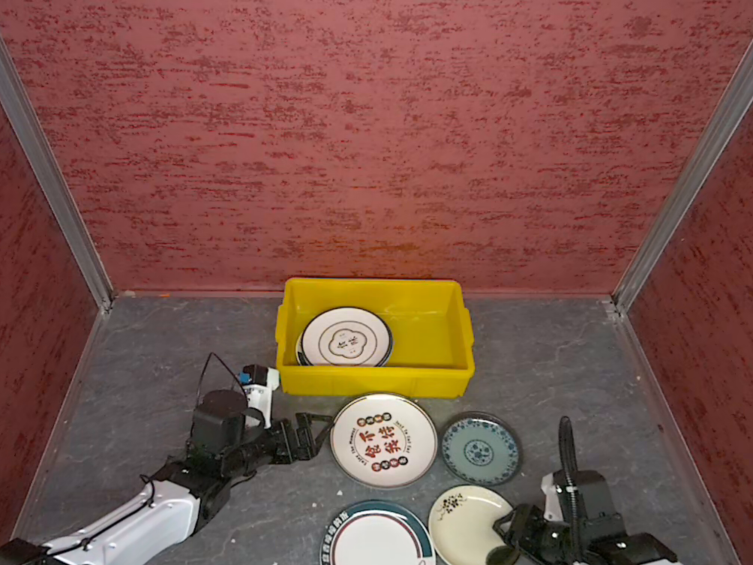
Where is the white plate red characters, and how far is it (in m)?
(380, 440), 1.004 m
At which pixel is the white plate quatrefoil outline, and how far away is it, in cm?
(333, 337), 112.0 cm
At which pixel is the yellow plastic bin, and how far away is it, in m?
(432, 354), 1.138 m
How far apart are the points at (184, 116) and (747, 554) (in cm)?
122.0
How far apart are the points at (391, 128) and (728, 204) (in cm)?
61.4
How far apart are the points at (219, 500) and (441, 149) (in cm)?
72.2
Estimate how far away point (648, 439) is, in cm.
102.2
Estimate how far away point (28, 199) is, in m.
0.987
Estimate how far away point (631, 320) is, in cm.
128.0
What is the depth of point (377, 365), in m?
1.053
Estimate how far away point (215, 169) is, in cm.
103.0
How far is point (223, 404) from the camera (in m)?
0.691
